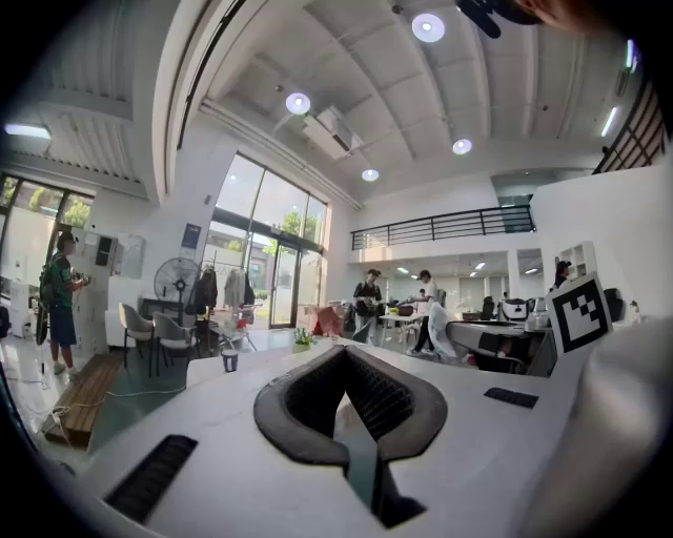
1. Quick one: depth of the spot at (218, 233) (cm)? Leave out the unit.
292.2
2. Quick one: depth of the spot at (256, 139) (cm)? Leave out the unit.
298.7
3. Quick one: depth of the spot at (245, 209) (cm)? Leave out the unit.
343.0
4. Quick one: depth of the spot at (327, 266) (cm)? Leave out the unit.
528.5
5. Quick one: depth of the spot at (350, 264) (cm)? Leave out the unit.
624.0
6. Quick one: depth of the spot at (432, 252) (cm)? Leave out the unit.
435.5
